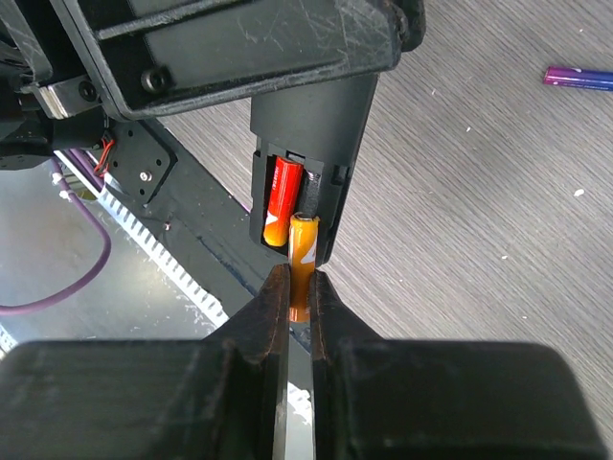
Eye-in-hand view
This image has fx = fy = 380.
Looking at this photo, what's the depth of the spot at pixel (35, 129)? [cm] about 27.5 centimeters
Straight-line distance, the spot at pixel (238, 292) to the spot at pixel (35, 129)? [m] about 0.212 meters
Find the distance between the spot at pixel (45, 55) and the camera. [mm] about 104 millimeters
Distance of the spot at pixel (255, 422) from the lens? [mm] about 62 millimeters
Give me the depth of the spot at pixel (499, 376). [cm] about 3.2 centimeters
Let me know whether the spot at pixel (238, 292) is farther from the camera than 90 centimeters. no
